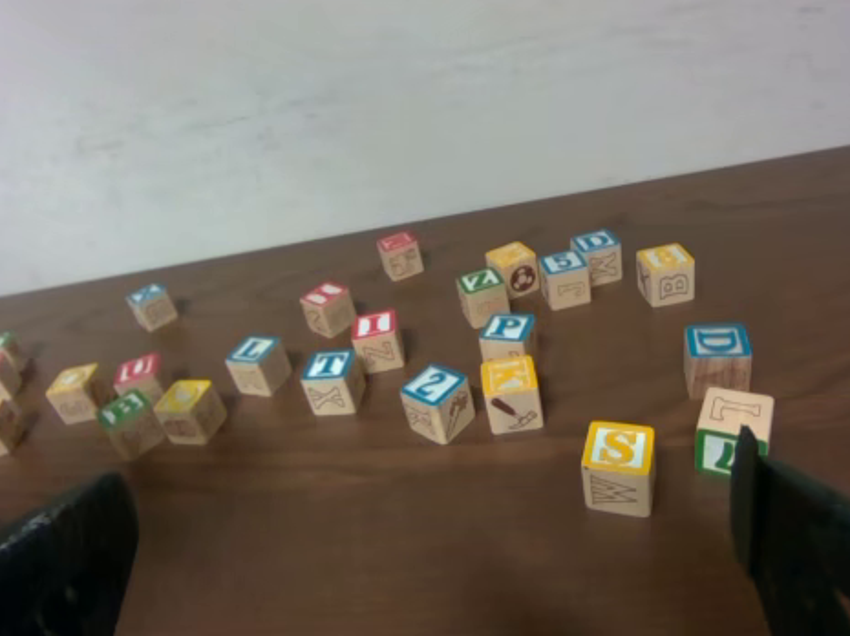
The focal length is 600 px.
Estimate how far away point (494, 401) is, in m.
0.326
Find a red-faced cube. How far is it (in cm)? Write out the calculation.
Pixel: (377, 340)
Opposite edges: (371, 316), (383, 369)
Size in pixels = √((383 - 371)² + (369 - 316)²) = 54 px
True size ≈ 3.8 cm
Depth = focal length × true size / size in pixels = 600 × 3.8 / 54 = 42.2 cm
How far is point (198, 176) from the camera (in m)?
0.617
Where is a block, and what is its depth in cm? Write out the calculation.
Pixel: (620, 443)
Opposite edges: (614, 512), (623, 425)
Size in pixels = √((623 - 614)² + (512 - 425)²) = 87 px
True size ≈ 4.1 cm
Depth = focal length × true size / size in pixels = 600 × 4.1 / 87 = 28.3 cm
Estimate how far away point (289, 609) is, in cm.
27.3
